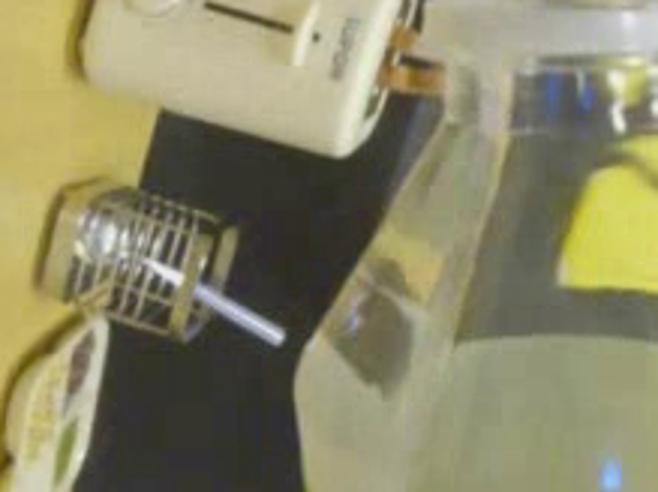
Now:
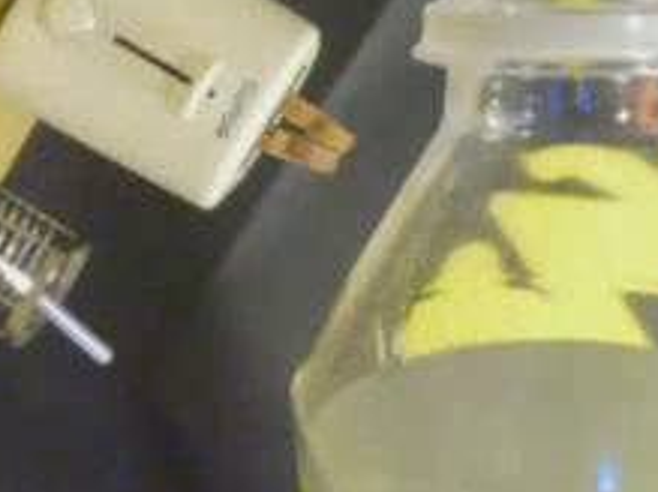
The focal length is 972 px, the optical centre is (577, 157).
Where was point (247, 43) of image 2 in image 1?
out of view
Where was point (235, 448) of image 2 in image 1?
hidden
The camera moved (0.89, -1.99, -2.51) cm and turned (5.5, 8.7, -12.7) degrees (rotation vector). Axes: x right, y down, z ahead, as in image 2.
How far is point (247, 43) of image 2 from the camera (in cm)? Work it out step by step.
In image 1: out of view, so can't triangulate
Estimated depth ≈ 45.2 cm
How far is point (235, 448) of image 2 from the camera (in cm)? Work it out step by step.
In image 1: hidden, so can't triangulate
Estimated depth ≈ 81.4 cm
